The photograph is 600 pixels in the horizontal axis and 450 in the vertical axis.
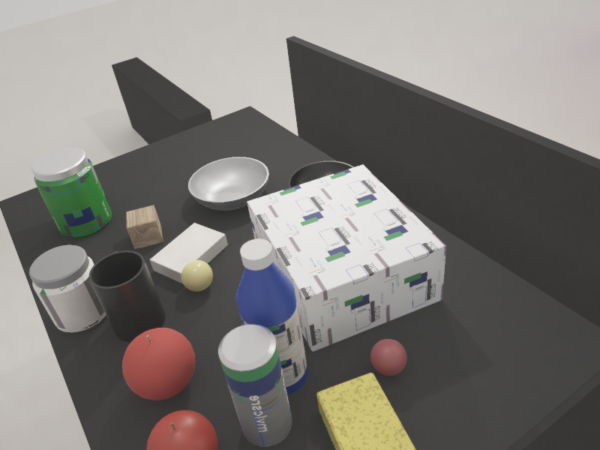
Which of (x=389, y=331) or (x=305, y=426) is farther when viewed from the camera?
(x=389, y=331)

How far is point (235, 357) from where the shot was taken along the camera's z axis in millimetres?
474

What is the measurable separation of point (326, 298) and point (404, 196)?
0.509 m

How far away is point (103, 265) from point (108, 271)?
13 mm

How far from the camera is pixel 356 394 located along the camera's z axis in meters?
0.540

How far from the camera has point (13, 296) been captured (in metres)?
1.740

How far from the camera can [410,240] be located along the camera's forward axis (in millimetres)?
636

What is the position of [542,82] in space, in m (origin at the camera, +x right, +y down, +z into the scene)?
(1.149, -0.673, 2.529)

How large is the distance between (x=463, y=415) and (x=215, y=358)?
0.289m

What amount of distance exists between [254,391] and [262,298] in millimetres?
84

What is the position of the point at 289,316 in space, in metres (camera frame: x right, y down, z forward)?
(-0.011, 0.090, 0.528)

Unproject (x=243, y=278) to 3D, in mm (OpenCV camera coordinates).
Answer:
(-55, 52, 515)

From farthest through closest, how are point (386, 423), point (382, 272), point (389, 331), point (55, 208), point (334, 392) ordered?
point (55, 208) → point (389, 331) → point (382, 272) → point (334, 392) → point (386, 423)

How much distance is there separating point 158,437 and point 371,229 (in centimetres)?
33.5

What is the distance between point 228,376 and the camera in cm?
48.3

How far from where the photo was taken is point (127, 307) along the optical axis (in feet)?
2.107

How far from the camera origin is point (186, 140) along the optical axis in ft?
3.589

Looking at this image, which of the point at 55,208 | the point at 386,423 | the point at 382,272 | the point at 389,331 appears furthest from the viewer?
the point at 55,208

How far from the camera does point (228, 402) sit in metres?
0.594

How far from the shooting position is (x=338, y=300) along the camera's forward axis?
1.977 ft

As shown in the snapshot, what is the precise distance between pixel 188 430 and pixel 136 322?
197mm

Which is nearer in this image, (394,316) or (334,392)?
(334,392)

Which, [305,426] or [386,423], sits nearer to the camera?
[386,423]
